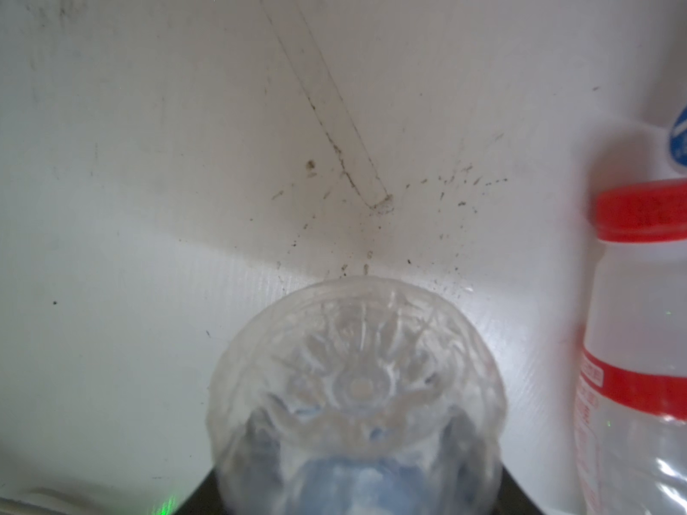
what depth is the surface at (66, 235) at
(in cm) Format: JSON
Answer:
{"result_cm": 14.7}
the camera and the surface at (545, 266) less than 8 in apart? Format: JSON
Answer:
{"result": true}
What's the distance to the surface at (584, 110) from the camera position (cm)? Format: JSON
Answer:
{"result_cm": 10.3}
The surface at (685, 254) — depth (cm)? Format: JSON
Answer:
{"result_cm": 9.0}
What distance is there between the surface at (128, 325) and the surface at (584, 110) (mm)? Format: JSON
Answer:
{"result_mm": 228}
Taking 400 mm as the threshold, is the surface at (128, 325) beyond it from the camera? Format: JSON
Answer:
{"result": false}
